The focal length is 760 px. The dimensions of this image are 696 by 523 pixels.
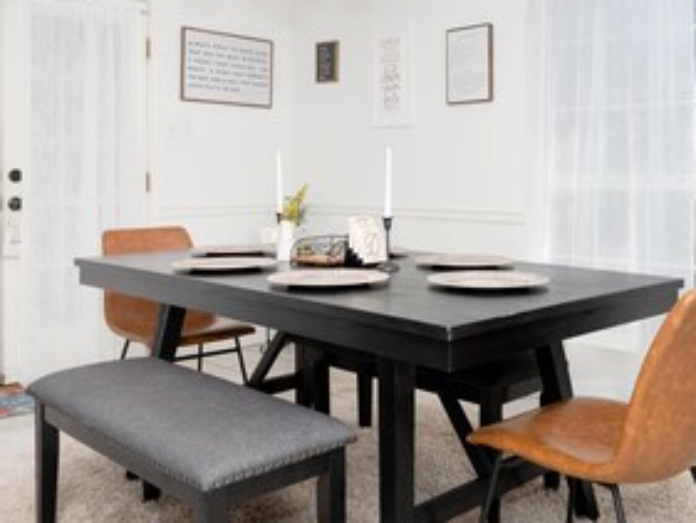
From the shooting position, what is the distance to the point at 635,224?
10.3 feet

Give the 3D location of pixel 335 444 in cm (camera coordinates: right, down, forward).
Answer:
(-2, 42, 182)

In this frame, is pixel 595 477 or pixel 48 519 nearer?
pixel 595 477

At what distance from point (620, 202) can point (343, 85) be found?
204 cm

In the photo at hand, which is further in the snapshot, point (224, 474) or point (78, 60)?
point (78, 60)

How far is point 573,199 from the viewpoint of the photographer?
11.2ft

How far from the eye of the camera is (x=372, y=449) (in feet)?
9.86

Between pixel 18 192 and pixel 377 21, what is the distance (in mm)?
2113

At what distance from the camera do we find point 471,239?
398cm

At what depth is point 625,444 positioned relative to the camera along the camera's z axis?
5.01ft

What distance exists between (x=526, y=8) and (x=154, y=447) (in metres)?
2.71

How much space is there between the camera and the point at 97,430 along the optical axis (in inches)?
80.0

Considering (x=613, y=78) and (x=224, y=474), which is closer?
(x=224, y=474)

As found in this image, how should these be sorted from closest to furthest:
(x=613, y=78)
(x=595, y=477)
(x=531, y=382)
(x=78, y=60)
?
(x=595, y=477), (x=531, y=382), (x=613, y=78), (x=78, y=60)

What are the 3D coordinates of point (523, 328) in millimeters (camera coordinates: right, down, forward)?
(394, 144, 1661)

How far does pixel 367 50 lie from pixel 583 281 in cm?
276

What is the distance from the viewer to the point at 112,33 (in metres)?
4.15

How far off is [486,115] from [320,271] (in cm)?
197

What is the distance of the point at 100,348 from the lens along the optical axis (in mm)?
4306

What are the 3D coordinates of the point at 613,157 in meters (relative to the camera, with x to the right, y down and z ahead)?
(1.19, -0.46, 3.23)

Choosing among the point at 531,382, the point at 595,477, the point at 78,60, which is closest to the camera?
the point at 595,477

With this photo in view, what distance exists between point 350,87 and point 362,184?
599mm

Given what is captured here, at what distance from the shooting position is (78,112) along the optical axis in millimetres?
4089
